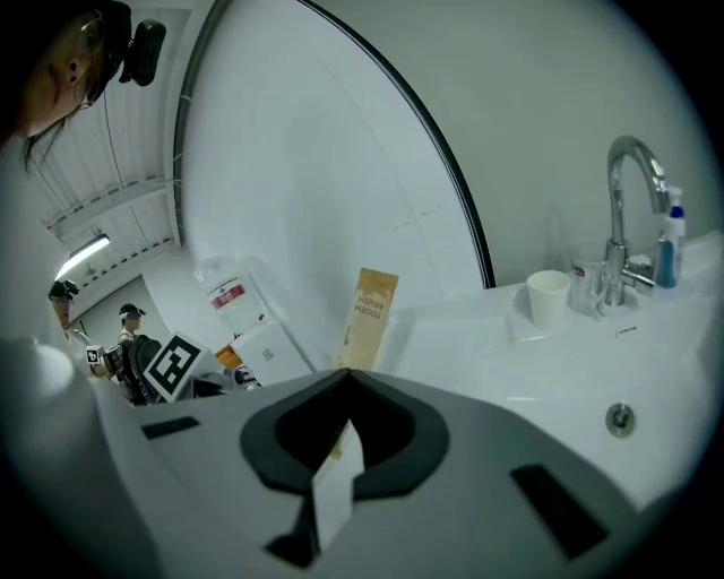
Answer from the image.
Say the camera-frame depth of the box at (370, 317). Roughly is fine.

That's 0.19 meters.

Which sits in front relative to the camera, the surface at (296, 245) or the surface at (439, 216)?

The surface at (439, 216) is closer.

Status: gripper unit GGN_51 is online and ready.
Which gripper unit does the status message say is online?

GGN_51

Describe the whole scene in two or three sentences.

A wide-angle view looks over a gripper toward a white sink with a chrome faucet, a paper cup and a bottle beside it. A tan packet labelled as a toothbrush stands near the middle, against a pale wall. On the left, people wearing headgear can be seen under a white ceiling with a bright light.

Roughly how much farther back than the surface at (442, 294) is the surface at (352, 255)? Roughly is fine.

Roughly 0.09 meters farther from the camera.

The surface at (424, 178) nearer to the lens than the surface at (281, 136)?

Yep

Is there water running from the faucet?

No, it isn't running.

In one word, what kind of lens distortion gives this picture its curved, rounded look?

Fisheye

